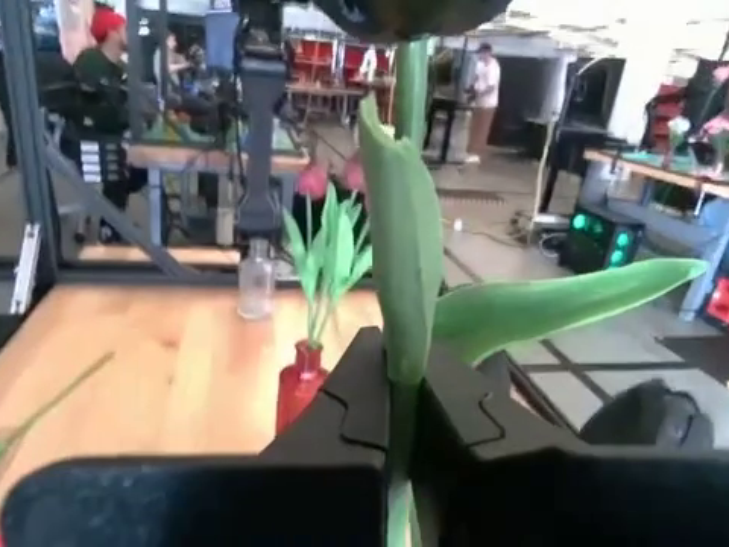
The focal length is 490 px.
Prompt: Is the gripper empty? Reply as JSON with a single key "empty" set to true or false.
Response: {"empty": false}

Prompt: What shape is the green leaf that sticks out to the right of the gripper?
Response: Long, with a pointed tip

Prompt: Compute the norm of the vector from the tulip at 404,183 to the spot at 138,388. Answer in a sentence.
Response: My estimate is 62 centimeters.

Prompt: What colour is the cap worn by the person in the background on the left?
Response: Red

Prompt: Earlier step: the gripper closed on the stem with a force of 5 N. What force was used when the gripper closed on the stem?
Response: The gripper closed on the stem with a force of 5 N.

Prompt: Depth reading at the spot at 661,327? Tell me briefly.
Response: Approximately 300 centimeters.

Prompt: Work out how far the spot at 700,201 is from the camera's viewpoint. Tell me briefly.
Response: Looks like 310 centimeters.

